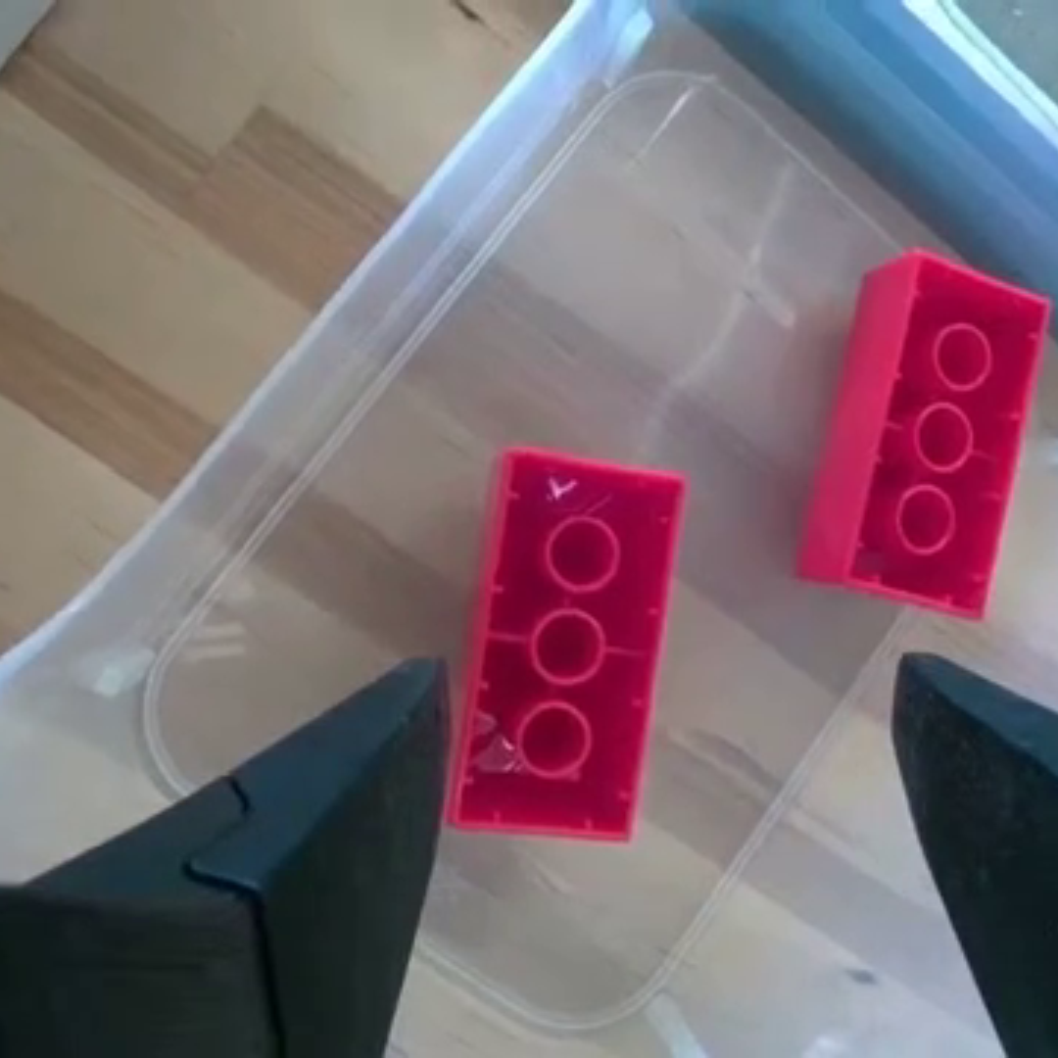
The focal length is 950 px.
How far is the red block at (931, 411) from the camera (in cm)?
18.1
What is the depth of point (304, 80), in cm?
17.7
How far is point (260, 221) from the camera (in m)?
0.17
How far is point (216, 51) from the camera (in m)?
0.17
